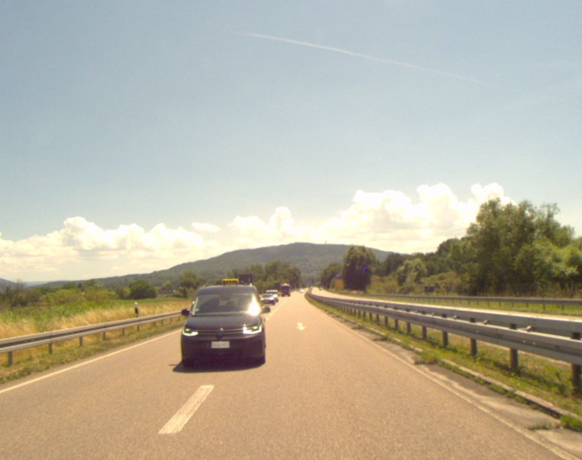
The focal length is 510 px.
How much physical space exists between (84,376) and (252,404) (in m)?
5.08

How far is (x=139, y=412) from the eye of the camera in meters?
7.15

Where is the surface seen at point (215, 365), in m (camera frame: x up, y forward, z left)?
(-3.18, 11.64, 1.75)

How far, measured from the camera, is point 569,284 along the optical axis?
4510 cm

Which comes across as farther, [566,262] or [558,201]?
[558,201]

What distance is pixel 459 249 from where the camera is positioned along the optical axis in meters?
68.4

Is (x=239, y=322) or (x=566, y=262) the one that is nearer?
(x=239, y=322)

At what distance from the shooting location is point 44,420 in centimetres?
693

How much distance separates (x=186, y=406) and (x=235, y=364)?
4.22 meters

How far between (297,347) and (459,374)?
674cm

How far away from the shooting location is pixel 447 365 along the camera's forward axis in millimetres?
9844

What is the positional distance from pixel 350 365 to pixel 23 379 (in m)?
6.78

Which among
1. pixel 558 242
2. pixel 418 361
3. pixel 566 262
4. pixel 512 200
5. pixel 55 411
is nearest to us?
pixel 55 411

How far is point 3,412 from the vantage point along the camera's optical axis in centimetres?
751

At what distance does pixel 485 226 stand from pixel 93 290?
5676 cm

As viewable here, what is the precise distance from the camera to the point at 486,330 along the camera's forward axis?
10.7 m

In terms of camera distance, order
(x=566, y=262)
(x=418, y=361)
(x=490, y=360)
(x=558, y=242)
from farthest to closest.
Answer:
(x=558, y=242), (x=566, y=262), (x=418, y=361), (x=490, y=360)

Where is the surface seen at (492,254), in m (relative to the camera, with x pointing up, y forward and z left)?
(-2.99, 57.91, -23.12)

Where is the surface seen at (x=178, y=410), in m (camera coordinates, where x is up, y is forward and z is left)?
(-2.63, 7.15, 1.63)

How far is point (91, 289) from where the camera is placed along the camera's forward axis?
7811 centimetres

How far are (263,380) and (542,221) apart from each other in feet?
169

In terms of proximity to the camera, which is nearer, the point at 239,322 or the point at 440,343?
the point at 239,322

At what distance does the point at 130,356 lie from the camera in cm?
1413
